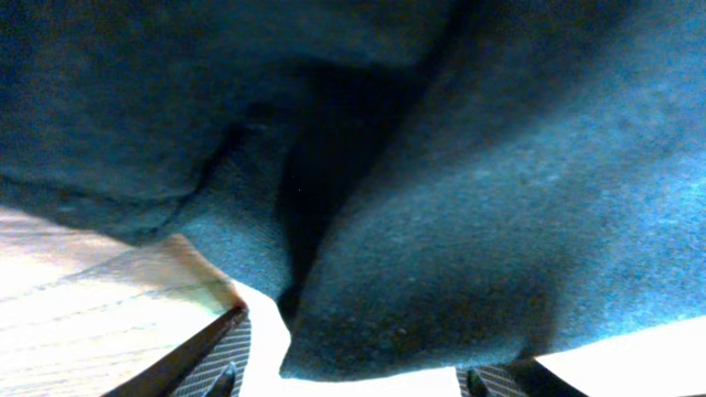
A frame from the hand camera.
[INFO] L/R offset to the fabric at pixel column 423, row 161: 0.5 inches to the right.
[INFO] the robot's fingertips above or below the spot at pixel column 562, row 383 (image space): Above.
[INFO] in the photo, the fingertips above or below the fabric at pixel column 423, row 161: Below.
